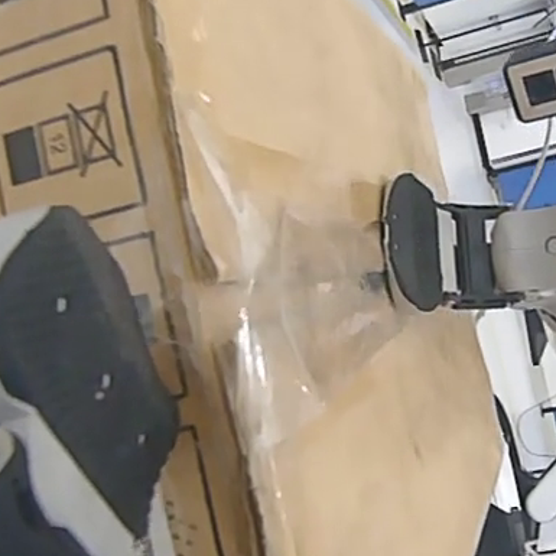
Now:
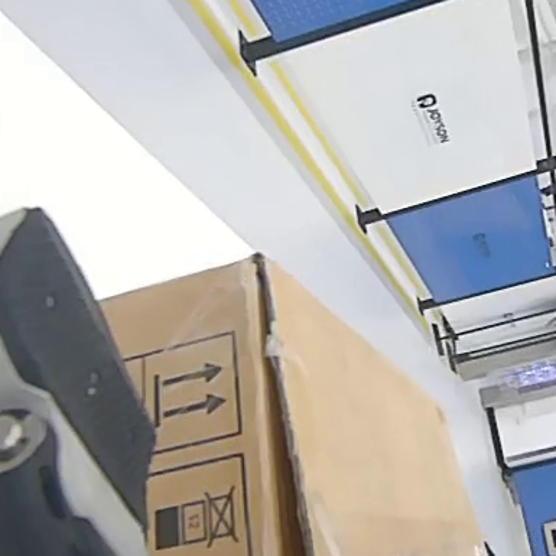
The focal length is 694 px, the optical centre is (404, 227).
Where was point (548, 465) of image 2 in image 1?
[534, 165]
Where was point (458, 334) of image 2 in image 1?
[442, 39]
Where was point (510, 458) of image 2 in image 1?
[496, 161]
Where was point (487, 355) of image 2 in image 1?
[472, 61]
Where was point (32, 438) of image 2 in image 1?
on the gripper
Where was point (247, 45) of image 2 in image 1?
out of view
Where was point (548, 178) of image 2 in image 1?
out of view
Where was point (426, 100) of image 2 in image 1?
out of view
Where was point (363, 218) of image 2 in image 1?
out of view
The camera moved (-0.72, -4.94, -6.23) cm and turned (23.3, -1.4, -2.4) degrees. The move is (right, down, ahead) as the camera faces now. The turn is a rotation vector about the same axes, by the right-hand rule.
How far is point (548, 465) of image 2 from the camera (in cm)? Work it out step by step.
In image 1: (534, 165)
Lens distortion: small
Without the rotation = (534, 165) rotated by (-23.3, 1.4, 2.4) degrees = (555, 462)
Parallax in x = 555 − 548 = 7 px, too small to triangulate
Depth ≈ 578.0 cm
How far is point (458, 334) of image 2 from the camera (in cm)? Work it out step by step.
In image 1: (442, 39)
Lens distortion: small
Without the rotation = (442, 39) rotated by (-23.3, 1.4, 2.4) degrees = (460, 328)
Parallax in y = 328 − 334 = -6 px, too small to triangulate
Depth ≈ 497.5 cm
